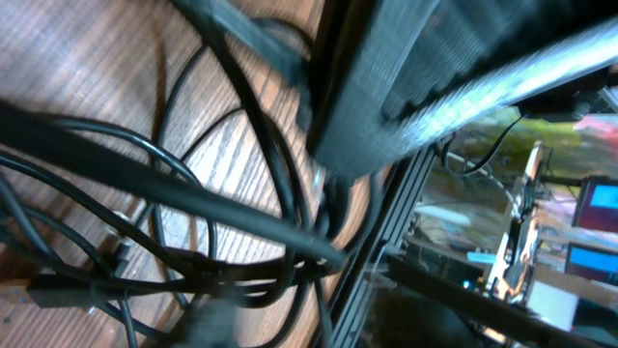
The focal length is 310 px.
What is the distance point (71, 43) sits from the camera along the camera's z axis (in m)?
0.13

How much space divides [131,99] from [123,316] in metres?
0.11

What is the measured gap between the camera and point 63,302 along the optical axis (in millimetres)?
129

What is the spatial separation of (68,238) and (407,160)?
30.3 centimetres

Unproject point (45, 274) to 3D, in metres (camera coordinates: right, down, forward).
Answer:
(-0.116, 0.044, 0.136)

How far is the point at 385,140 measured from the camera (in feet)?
0.21

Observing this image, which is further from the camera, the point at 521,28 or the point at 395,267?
the point at 395,267

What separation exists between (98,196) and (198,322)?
0.12 meters

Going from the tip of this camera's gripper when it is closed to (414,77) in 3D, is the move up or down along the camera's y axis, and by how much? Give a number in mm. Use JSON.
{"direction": "up", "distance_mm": 52}

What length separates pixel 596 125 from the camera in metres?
1.10

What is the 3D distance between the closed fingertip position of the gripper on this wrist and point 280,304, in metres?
0.19

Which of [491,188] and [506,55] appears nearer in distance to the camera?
[506,55]

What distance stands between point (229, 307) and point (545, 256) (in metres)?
2.54

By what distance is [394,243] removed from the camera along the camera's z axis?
358mm

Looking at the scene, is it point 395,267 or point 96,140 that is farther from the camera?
point 395,267

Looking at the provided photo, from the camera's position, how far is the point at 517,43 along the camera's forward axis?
0.06 meters

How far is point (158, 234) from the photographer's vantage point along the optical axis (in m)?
0.17

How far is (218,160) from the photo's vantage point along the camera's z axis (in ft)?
0.62

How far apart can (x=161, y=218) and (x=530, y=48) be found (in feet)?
0.57

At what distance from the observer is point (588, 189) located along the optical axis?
121.0 centimetres

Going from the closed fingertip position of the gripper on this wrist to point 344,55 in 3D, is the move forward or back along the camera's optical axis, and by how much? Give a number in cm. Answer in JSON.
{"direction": "back", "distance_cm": 4.1}

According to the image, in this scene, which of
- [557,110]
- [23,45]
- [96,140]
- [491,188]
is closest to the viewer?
[23,45]

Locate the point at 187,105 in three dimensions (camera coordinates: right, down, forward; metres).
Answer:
(-0.066, -0.037, 0.168)

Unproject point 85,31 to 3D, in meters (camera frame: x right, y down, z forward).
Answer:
(-0.093, -0.059, 0.128)

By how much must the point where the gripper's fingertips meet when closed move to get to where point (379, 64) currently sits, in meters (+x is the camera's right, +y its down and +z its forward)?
(0.013, -0.053, -0.041)

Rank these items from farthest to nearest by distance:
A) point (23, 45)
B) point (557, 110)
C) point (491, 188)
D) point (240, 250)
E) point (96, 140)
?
point (491, 188)
point (557, 110)
point (240, 250)
point (96, 140)
point (23, 45)

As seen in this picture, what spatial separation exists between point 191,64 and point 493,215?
4.638 ft
